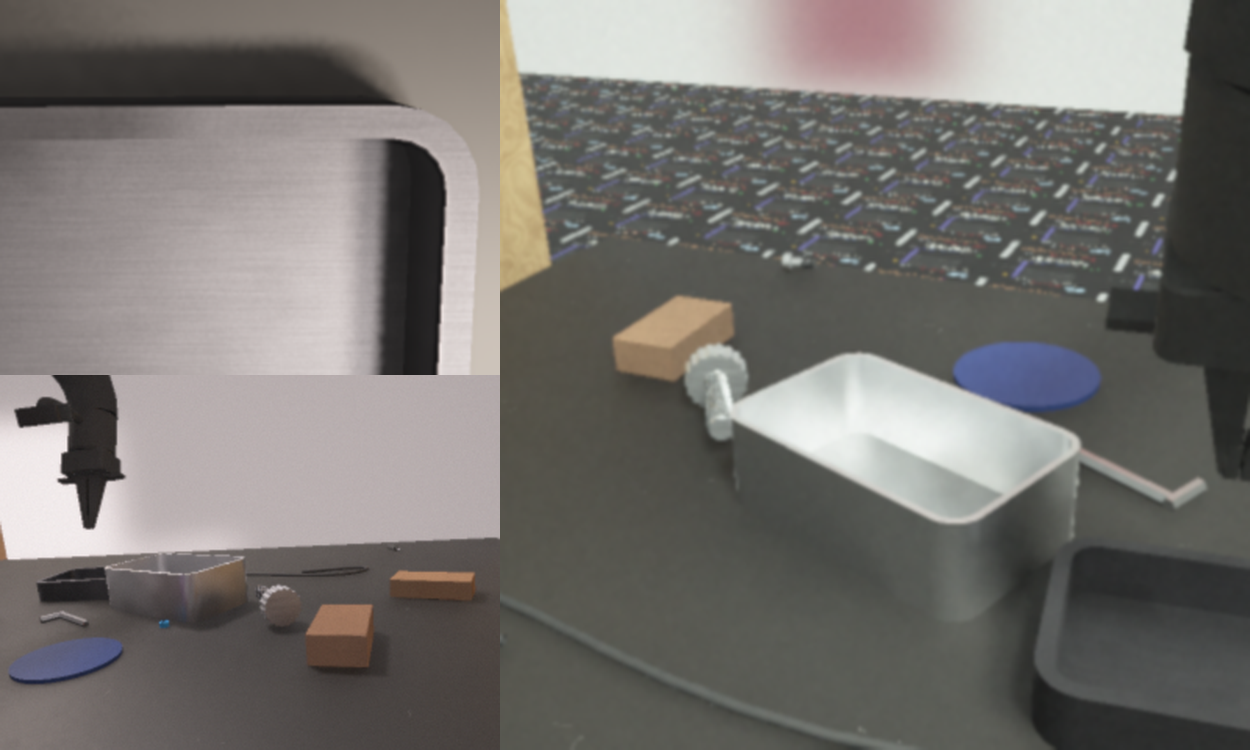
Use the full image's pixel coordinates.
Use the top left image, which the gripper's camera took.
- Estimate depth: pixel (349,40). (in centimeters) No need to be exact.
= 24
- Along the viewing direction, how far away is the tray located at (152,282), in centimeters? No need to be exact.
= 24
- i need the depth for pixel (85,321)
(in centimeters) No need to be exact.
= 24
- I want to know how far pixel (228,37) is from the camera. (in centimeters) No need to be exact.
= 23
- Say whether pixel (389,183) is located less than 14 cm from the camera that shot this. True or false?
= false
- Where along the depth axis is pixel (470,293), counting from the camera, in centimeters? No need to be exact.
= 22
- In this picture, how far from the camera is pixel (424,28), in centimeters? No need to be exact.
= 24
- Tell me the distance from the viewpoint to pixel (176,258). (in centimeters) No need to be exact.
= 24
